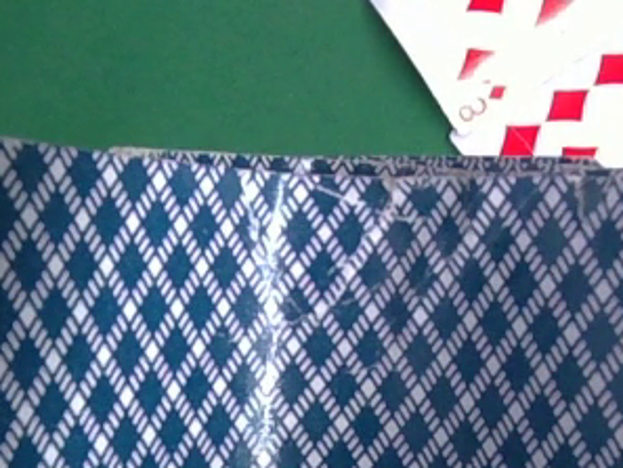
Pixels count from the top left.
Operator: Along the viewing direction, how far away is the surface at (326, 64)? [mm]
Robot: 257
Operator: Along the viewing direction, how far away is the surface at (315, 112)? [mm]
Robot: 257
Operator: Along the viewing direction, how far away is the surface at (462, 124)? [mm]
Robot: 249
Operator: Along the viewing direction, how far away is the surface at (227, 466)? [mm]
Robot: 60
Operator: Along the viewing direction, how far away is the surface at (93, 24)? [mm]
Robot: 263
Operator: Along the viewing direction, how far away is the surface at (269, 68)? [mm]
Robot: 258
